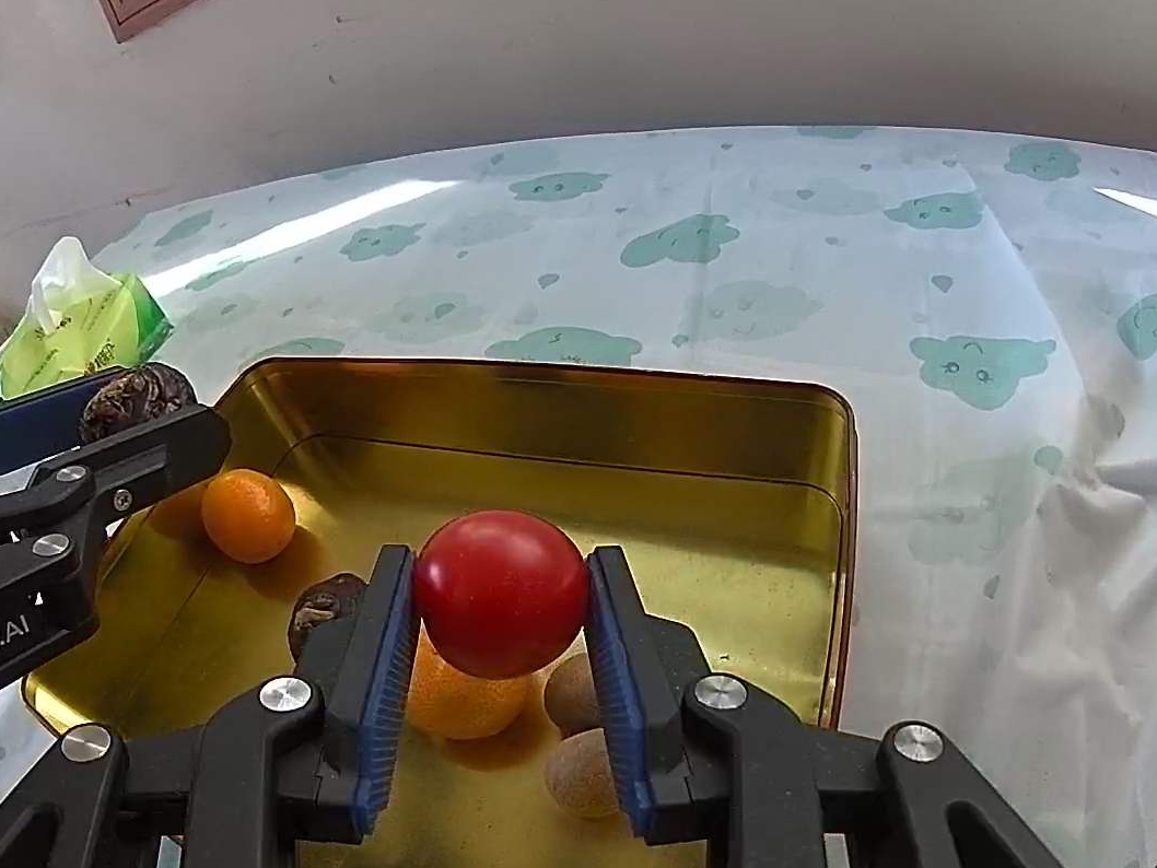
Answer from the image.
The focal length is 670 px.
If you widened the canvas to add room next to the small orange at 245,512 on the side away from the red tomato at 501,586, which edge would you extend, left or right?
Left.

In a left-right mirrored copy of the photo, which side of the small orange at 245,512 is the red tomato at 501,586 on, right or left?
Left.

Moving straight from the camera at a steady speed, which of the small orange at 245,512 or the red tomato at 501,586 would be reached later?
The small orange.

